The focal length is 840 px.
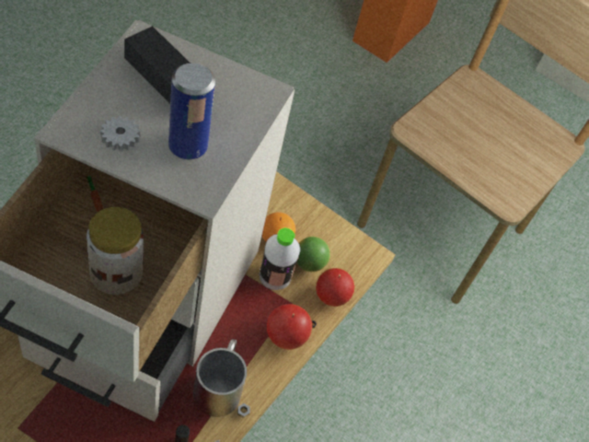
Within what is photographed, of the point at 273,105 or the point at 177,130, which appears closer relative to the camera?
the point at 177,130

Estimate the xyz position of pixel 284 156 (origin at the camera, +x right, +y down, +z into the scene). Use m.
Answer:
(-0.032, -0.217, 2.807)

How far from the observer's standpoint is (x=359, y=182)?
2792 millimetres

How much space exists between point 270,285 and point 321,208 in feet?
0.714

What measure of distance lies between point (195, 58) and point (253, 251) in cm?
42.9

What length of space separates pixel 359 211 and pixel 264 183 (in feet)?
4.657

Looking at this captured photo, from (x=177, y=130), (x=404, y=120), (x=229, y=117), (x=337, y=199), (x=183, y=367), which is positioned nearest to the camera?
(x=177, y=130)

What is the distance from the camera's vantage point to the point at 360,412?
2.328 meters

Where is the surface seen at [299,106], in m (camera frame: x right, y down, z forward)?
(0.018, -0.402, 2.945)

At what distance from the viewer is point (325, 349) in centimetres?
242.2

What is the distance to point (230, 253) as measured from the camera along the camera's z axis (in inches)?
51.45

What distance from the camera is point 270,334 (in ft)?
4.739

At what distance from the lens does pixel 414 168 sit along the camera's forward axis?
2867mm

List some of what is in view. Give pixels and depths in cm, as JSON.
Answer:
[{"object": "jar", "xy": [115, 250], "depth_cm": 105.9}, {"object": "mug", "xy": [221, 378], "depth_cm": 142.3}, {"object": "cylinder", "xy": [182, 434], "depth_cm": 131.4}, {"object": "ball", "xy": [313, 254], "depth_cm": 152.7}]

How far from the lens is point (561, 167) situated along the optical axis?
92.27 inches

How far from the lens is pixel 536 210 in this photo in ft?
8.740

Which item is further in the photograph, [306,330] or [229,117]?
[306,330]

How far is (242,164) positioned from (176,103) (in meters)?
0.139
